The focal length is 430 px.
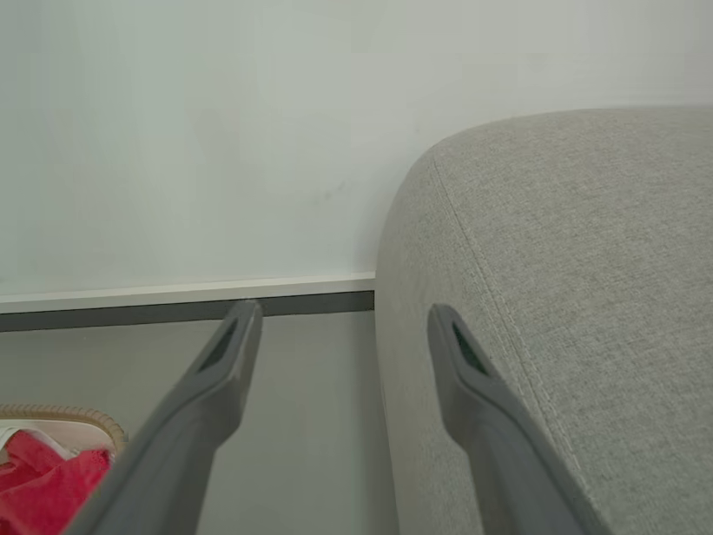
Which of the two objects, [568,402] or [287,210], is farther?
[287,210]

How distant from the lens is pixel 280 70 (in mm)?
440

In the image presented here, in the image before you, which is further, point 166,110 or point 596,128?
point 166,110

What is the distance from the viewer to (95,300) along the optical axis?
0.594 m

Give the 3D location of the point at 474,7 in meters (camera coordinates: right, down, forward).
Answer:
(0.114, -0.252, 0.417)

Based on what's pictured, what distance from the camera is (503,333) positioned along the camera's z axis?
7.46 inches

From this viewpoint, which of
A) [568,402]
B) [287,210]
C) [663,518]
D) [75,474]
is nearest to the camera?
[663,518]

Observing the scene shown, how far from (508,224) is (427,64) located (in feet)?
0.925

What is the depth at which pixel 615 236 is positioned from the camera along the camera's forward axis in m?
0.201

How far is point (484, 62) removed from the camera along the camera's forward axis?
44.9cm

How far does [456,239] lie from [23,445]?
40.3cm

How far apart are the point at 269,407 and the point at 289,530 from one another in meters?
0.150

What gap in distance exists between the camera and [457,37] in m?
0.433

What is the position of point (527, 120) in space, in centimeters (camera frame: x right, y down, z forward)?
(13.2, -11.4, 33.2)

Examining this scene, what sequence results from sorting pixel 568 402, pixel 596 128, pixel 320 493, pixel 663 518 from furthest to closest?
pixel 320 493, pixel 596 128, pixel 568 402, pixel 663 518

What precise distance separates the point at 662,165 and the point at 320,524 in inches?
16.64

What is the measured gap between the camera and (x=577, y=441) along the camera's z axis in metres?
0.143

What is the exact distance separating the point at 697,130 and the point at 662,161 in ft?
0.186

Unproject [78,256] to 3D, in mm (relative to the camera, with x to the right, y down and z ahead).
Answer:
(-378, -15, 561)

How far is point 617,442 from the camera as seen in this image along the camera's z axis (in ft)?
0.446

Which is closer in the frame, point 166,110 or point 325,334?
point 166,110

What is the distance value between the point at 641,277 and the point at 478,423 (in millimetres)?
147

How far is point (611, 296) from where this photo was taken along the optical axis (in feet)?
0.580
